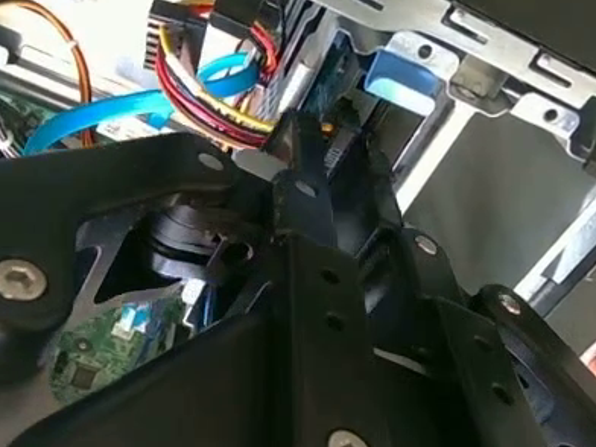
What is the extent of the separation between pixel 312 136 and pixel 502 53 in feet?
0.151

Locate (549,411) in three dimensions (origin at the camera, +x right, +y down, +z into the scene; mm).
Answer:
(43, 32, 104)

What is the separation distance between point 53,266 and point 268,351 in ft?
0.098

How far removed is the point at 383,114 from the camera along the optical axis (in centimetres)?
15.2

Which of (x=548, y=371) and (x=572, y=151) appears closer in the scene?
(x=548, y=371)

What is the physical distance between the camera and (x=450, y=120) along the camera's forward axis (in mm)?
151

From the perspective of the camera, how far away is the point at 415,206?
0.994ft

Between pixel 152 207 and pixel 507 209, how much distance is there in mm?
157

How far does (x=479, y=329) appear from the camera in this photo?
0.100 meters

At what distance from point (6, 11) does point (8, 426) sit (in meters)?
0.267

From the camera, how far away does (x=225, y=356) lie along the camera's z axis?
8.0 cm

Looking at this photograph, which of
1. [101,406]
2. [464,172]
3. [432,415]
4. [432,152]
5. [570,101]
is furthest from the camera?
[464,172]

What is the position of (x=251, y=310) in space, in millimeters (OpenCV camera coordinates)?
(-7, 13, 92)

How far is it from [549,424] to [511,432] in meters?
0.031

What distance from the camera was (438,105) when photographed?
0.503 ft

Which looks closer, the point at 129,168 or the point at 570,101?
the point at 129,168

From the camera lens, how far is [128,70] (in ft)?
0.994

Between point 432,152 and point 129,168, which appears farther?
point 432,152

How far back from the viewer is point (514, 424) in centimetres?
8.1

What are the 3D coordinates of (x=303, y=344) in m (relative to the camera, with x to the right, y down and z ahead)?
(0.001, 0.015, 0.078)

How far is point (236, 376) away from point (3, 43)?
0.274 meters

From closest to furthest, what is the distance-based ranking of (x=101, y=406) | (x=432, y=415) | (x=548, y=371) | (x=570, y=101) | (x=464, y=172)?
(x=101, y=406), (x=432, y=415), (x=548, y=371), (x=570, y=101), (x=464, y=172)

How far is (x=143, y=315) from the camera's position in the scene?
14.66 inches
